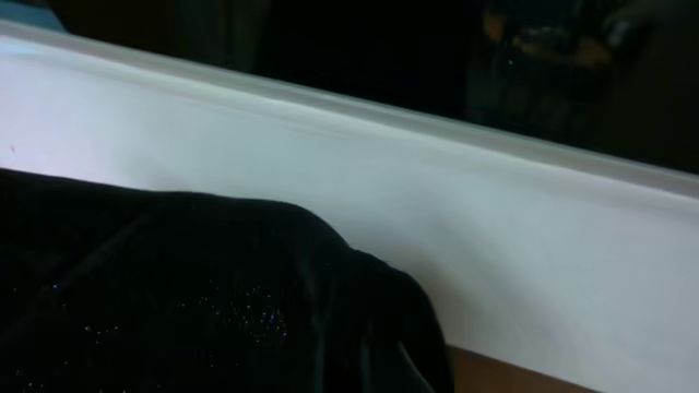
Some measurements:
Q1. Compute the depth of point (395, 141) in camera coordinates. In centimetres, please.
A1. 41.1 cm.

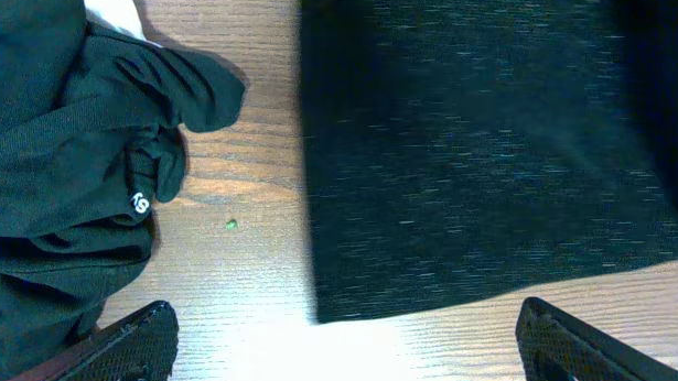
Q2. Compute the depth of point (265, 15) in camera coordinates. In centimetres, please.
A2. 29.9 cm.

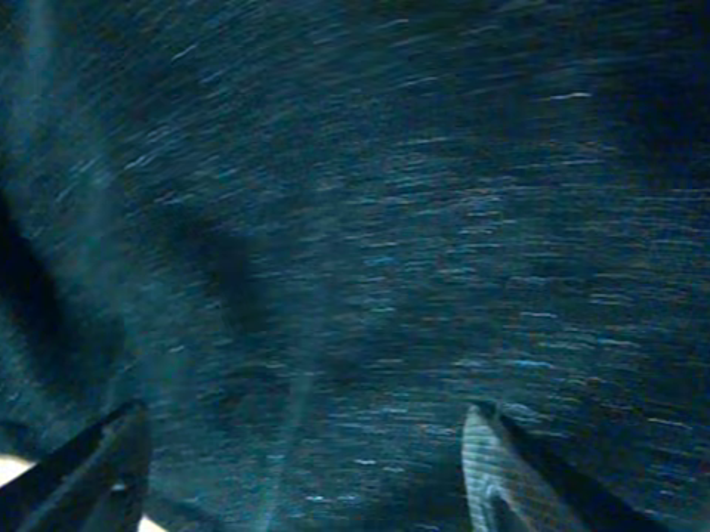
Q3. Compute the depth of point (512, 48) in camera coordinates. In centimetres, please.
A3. 15.0 cm.

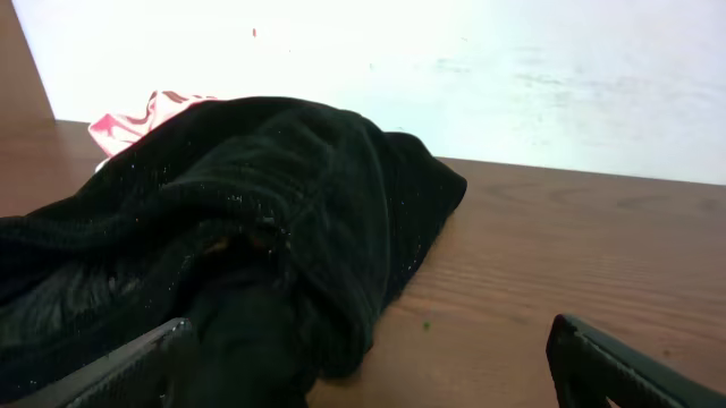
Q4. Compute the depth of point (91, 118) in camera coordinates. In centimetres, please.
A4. 60.8 cm.

